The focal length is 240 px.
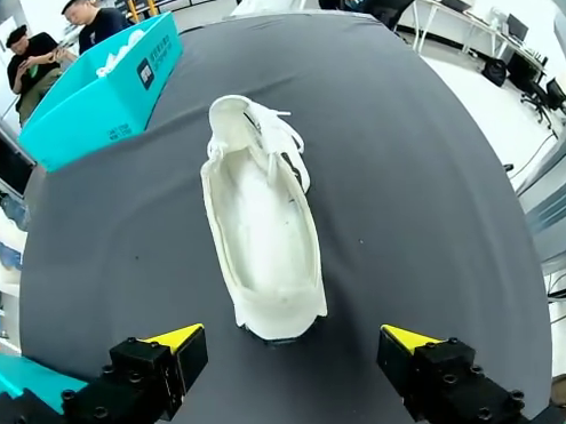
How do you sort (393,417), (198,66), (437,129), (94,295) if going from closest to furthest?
1. (393,417)
2. (94,295)
3. (437,129)
4. (198,66)

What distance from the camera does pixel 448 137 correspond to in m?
0.34

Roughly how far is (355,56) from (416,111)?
0.708 feet

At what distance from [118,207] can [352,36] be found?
69.7 centimetres

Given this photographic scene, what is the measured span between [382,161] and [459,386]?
1.009ft

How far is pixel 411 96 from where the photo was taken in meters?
0.39

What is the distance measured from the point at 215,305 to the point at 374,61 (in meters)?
0.58

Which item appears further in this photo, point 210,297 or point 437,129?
point 437,129

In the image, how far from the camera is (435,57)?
2.06 metres

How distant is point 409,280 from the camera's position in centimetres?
23.6

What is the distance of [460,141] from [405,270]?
11.20 inches

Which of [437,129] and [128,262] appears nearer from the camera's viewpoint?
[128,262]

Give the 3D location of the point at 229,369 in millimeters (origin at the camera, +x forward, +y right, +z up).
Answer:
(203, -57, -158)

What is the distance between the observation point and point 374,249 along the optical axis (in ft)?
0.84

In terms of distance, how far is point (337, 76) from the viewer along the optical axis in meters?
0.41

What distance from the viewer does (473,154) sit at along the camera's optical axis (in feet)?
1.06

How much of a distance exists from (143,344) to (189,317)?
18.3cm

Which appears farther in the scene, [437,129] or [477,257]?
[437,129]

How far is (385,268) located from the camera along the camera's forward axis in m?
0.24

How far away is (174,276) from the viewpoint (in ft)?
0.82

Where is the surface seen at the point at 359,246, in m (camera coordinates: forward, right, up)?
(0.258, 0.085, -0.037)

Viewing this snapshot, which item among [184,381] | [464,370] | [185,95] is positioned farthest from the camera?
[185,95]

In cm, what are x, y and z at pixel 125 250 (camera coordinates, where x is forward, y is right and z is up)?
(26.7, -20.9, -4.5)
